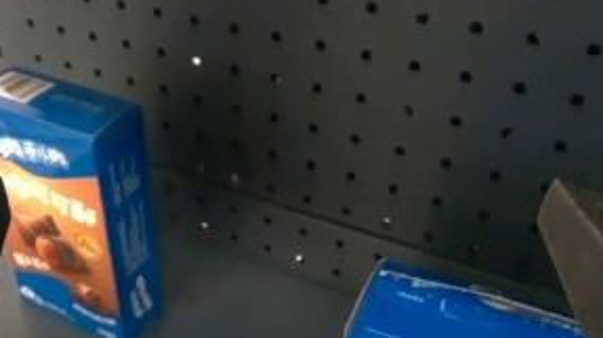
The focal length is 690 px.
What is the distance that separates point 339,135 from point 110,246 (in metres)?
0.140

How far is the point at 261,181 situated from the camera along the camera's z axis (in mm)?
435

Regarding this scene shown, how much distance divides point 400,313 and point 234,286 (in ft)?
0.529

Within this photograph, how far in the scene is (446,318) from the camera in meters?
0.314

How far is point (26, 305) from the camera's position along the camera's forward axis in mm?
420

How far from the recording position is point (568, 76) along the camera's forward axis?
330mm

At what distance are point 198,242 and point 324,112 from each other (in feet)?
0.487

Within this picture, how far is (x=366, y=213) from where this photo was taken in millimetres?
416

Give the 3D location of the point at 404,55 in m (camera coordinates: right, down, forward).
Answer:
(0.049, -0.055, 0.355)

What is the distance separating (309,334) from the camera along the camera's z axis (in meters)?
0.418

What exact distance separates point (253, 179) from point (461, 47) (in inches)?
6.15

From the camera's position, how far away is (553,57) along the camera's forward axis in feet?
1.074

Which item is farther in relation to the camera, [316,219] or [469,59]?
[316,219]

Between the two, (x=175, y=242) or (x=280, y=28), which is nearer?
(x=280, y=28)

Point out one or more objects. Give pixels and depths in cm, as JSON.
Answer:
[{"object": "small box", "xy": [64, 210], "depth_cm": 34.4}]

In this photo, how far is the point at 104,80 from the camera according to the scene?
445 millimetres

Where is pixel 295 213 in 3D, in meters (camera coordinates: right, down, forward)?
(-0.005, 0.028, 0.437)
